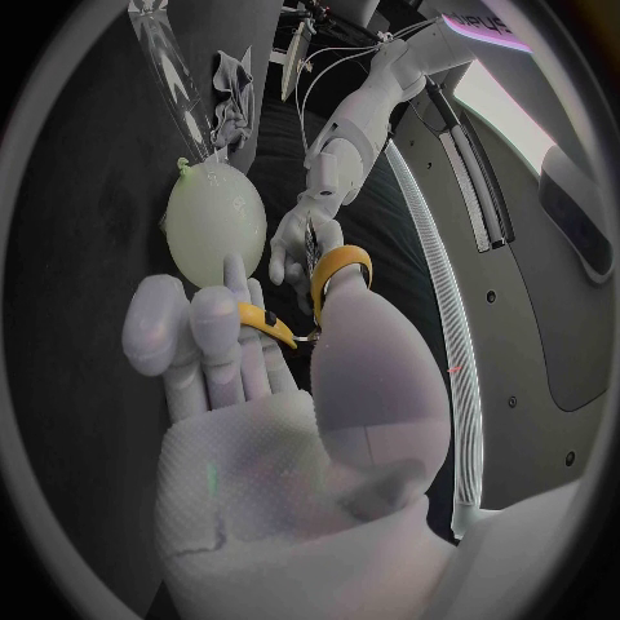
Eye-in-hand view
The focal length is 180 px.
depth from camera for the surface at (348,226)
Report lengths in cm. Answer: 116.8
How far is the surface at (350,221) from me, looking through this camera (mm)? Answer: 1202
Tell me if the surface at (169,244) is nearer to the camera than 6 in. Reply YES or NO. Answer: NO
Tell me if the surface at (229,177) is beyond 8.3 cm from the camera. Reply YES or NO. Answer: YES
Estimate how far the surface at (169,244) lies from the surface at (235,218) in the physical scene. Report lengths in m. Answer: 0.104
